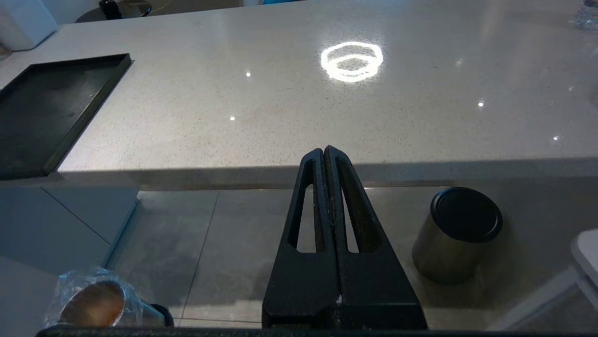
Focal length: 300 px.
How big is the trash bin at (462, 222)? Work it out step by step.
Actual span ≈ 34.9 cm
Endpoints: (433, 281), (478, 191)
Span in pixels = sqrt((478 - 433)^2 + (281 - 191)^2) = 101 px
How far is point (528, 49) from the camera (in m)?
0.525
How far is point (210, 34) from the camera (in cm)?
72.2
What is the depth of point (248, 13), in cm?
77.4
